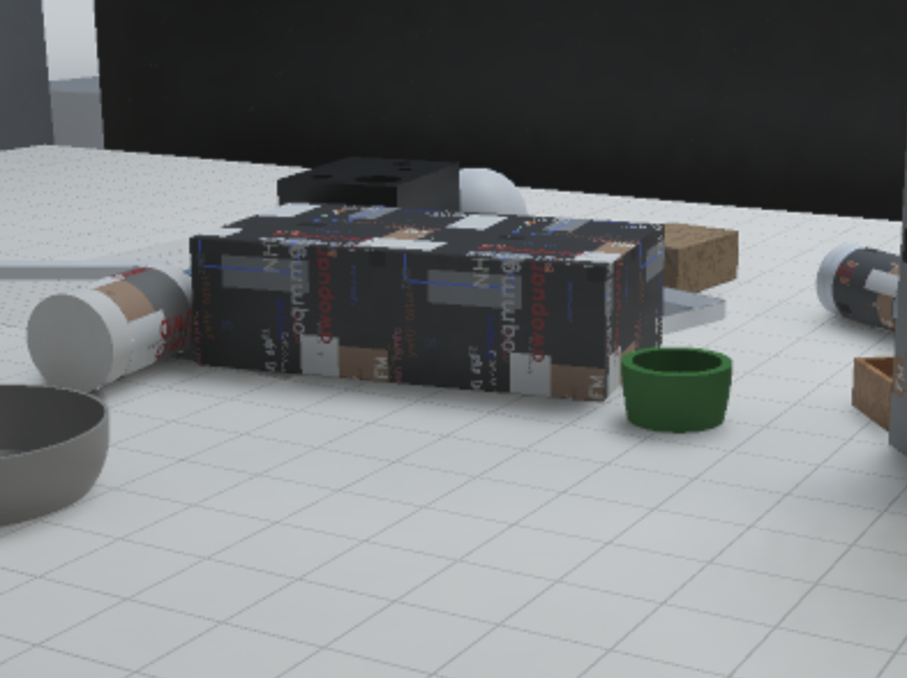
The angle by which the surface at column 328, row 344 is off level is 90°.
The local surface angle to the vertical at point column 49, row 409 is 7°.
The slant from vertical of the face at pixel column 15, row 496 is 16°.
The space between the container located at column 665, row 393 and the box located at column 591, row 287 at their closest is 0.014 meters.
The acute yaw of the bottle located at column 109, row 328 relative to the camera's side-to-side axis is 66°.
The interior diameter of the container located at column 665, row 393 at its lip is 0.041 meters.
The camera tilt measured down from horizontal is 14°.
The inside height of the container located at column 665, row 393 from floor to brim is 0.023 meters.
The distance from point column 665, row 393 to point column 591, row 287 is 0.068 meters.
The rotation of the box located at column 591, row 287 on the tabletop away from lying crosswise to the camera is 21°.
